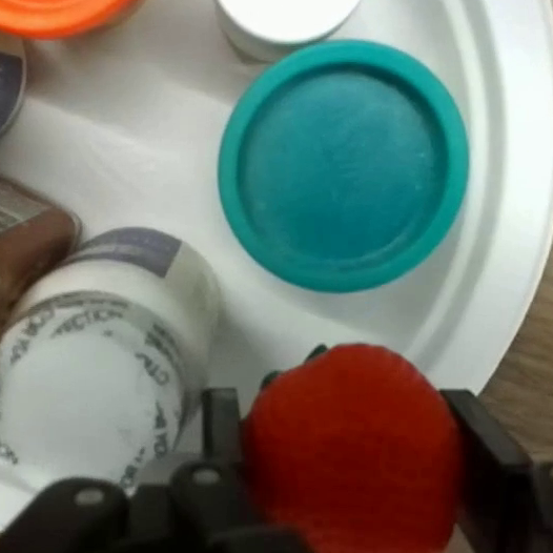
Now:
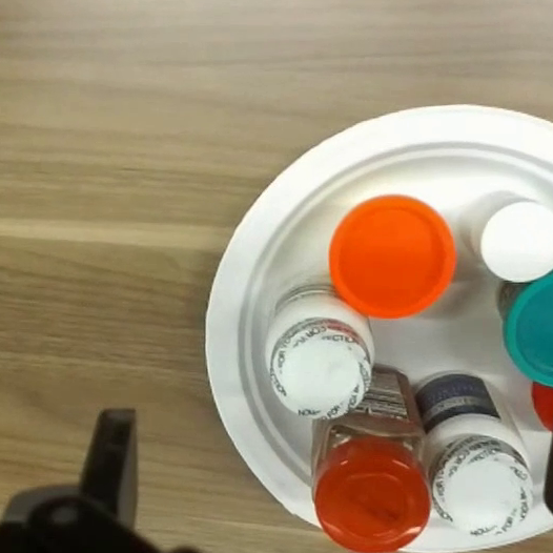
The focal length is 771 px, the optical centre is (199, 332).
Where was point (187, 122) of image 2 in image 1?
out of view
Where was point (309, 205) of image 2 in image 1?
out of view
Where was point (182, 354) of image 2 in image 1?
out of view
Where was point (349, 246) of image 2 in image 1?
out of view
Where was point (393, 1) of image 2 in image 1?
out of view
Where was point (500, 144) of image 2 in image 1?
out of view
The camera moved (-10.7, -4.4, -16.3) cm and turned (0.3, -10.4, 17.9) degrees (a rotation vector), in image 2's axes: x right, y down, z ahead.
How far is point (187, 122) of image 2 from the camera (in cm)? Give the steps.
Match in image 1: out of view, so can't triangulate
Depth ≈ 36.4 cm
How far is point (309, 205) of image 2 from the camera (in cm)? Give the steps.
Match in image 1: out of view, so can't triangulate
Depth ≈ 35.3 cm
